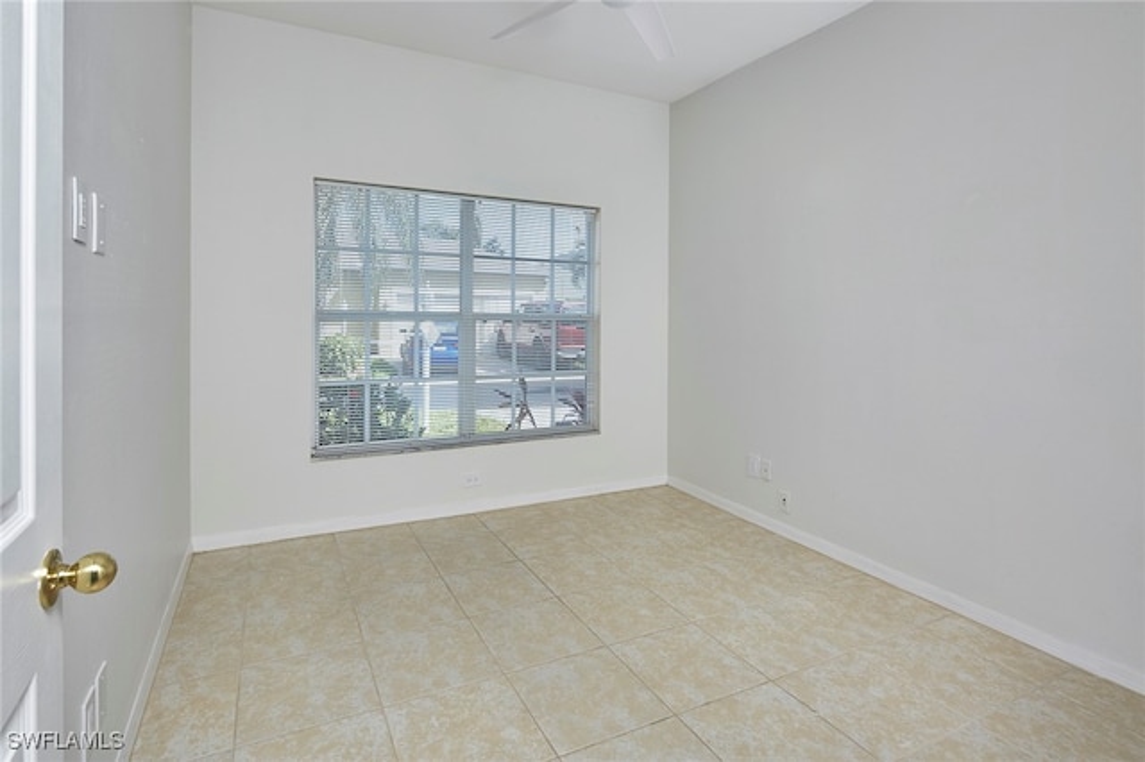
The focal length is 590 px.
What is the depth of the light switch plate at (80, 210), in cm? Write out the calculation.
Opposite edges: (78, 177), (78, 243)
Real span ≈ 13.7 cm
Span in pixels = 243 − 177 = 66 px
Depth = focal length × real span ÷ span in pixels = 590 × 13.7 ÷ 66 = 122.5 cm
